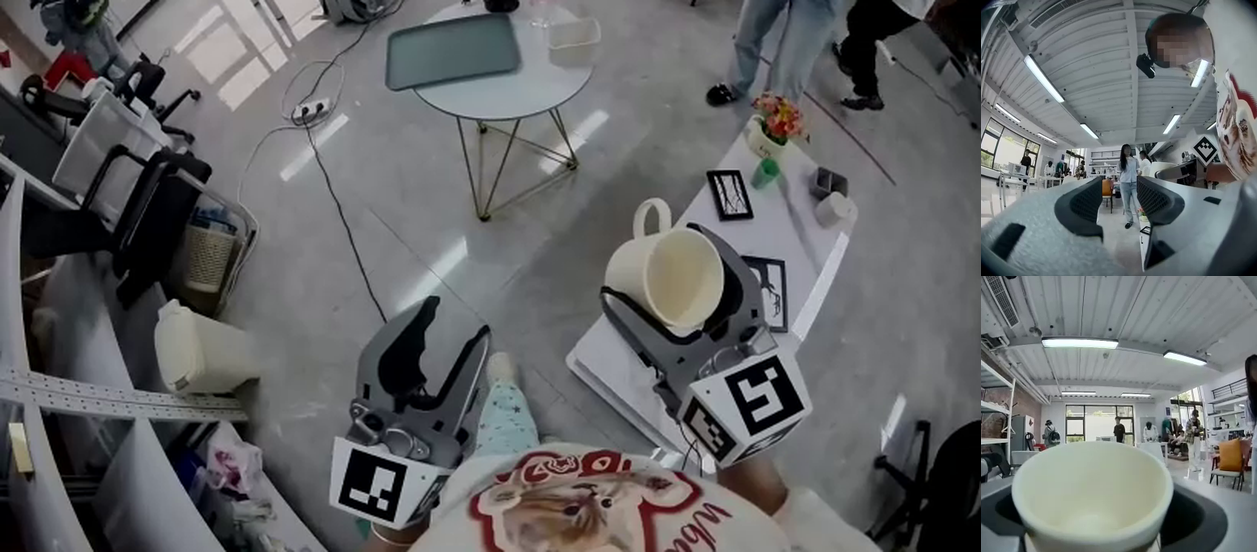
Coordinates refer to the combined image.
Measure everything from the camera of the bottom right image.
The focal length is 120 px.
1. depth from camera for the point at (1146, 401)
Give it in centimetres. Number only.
599.8
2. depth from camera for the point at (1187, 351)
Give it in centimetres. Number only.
276.1
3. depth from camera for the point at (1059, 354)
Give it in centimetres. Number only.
242.4
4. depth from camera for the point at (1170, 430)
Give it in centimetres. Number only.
629.4
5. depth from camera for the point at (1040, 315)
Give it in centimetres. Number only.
134.9
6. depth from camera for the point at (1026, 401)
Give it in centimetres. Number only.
328.9
